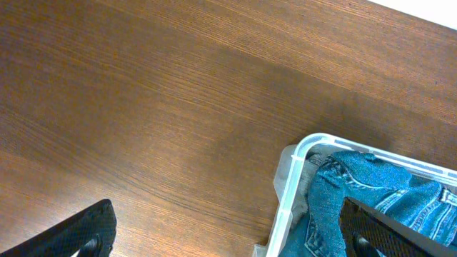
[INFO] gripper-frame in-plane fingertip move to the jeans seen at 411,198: right 8 inches; down 5 inches
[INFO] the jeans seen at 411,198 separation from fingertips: 11 inches
